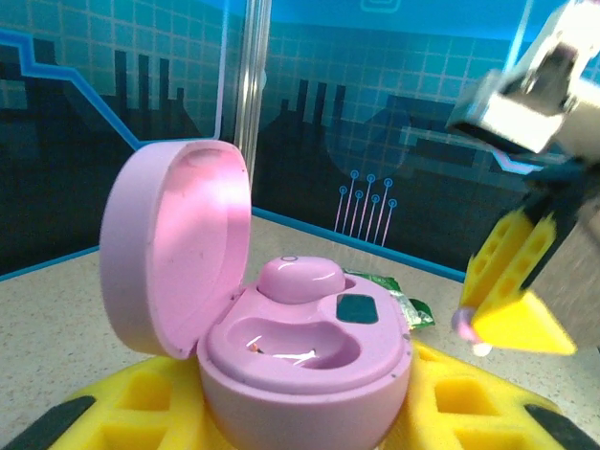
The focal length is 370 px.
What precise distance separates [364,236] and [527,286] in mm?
654

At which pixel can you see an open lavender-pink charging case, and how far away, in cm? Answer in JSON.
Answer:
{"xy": [302, 350], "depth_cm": 6.8}

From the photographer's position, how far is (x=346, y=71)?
2.432 ft

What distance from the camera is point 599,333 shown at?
15.1 cm

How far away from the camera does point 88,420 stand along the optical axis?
55 mm

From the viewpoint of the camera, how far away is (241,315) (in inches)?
2.90

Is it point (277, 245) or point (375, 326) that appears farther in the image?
point (277, 245)

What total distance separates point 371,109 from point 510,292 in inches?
24.81

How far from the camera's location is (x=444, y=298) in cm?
59.1

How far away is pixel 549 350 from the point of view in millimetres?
159

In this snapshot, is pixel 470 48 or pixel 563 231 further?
pixel 470 48

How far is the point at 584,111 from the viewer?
0.497 ft

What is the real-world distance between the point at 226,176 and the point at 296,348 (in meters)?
0.047

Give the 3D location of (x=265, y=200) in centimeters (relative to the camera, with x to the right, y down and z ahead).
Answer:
(-8.3, -5.9, 90.7)

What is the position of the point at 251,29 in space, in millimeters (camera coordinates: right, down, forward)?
(-103, -413, 782)

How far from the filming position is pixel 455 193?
0.700 metres

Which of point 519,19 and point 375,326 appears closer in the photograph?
point 375,326

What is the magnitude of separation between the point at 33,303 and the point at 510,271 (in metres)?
0.495
